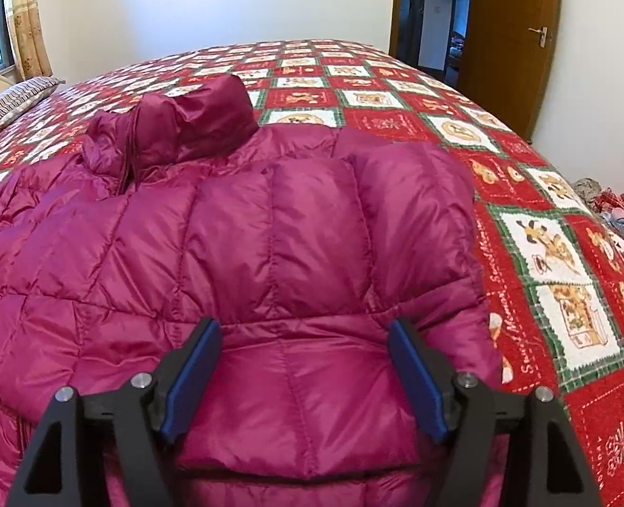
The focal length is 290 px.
Operator: I wonder if the surface at [213, 466] is further away from the camera than the surface at [444, 38].
Robot: no
Operator: distance camera the surface at [296, 91]
Measure in millimetres.
Robot: Maybe 341 millimeters.
Operator: Tell me how far into the scene the surface at [115, 396] sits, measured from the camera. Measure in millimetres.
Robot: Approximately 54 millimeters.
Operator: The surface at [264, 4] or the surface at [391, 288]: which one is nearer the camera?
Robot: The surface at [391, 288] is closest.
Operator: From the camera, how far is the surface at [268, 338]? Measure in millimetres.
Robot: Around 108 millimeters.
